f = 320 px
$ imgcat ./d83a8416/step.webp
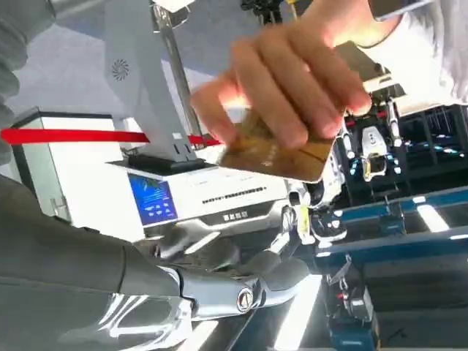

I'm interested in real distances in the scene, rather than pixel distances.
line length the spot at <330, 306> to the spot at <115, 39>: 2.05 m
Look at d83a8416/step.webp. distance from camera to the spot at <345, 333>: 2.01 m
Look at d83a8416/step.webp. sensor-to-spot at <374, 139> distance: 3.83 m
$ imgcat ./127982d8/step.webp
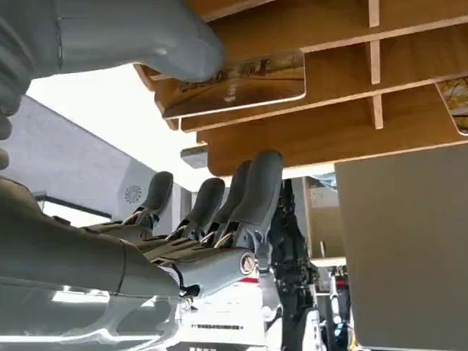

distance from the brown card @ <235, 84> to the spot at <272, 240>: 1.96 m
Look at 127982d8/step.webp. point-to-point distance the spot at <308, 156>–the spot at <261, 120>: 0.04 m
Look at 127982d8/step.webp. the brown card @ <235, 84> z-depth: 0.12 m
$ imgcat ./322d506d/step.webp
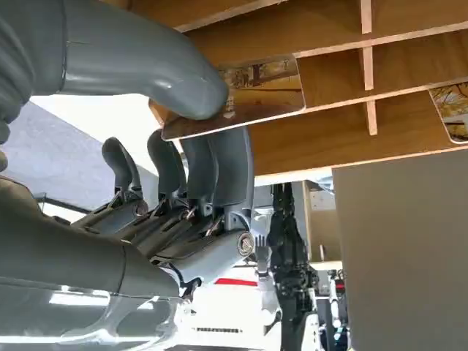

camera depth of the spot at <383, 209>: 0.29 m
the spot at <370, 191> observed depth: 0.30 m
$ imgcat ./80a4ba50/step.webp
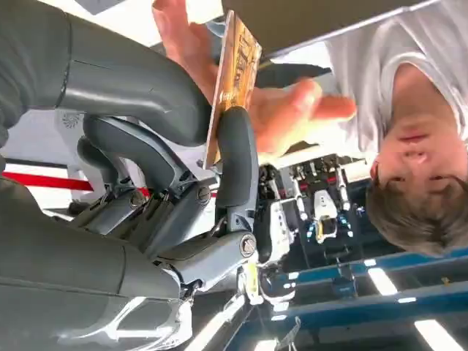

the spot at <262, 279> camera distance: 2.06 m
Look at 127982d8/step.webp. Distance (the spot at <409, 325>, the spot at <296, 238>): 1.87 m
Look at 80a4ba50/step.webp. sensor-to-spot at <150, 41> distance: 0.60 m
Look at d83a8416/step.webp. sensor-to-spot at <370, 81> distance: 2.30 m
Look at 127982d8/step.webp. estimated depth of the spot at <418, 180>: 0.29 m
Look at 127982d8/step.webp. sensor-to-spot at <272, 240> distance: 2.01 m
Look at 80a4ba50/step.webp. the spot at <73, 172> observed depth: 3.89 m
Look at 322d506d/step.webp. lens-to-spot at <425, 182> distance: 0.29 m
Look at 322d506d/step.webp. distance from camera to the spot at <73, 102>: 0.34 m
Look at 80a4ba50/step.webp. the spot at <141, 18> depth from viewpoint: 0.52 m
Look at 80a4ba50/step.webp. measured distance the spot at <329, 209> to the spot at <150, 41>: 3.73 m
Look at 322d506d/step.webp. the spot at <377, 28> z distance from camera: 0.12 m
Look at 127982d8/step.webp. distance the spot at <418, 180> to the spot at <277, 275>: 1.72 m
